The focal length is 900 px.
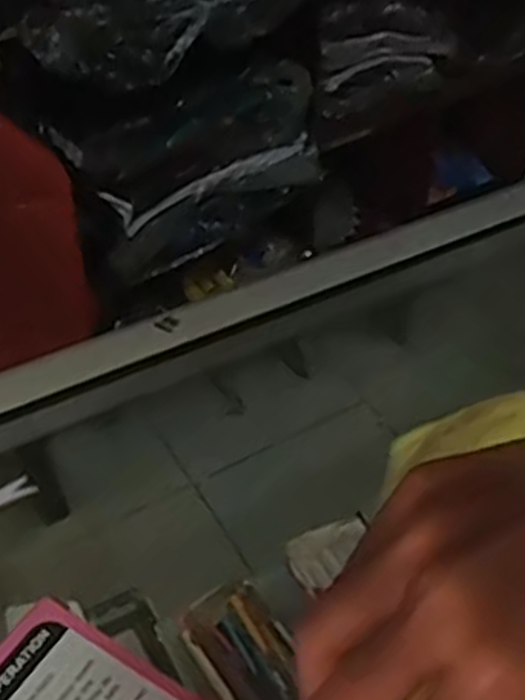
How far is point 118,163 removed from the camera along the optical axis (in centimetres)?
120.0

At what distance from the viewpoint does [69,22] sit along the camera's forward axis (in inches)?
39.53

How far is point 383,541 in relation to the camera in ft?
0.750

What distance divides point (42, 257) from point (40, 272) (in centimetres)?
2.1

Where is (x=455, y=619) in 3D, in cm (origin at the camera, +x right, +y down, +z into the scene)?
(4.2, 5.9, 19.8)

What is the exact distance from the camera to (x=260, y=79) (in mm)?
1217

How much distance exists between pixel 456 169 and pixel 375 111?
0.245m

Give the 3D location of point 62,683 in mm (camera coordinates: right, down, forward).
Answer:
(-64, 107, 287)

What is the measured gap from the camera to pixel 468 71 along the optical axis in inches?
58.61

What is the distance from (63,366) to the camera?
0.460 meters

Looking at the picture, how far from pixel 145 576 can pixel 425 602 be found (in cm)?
150.7

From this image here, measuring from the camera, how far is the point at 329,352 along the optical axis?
1.847 meters

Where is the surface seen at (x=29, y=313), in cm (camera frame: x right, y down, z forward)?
(-29.1, -4.5, 111.8)

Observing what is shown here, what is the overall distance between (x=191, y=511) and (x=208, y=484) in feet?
0.205

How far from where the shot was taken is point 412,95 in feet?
5.027

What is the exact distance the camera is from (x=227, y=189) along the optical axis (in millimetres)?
1316
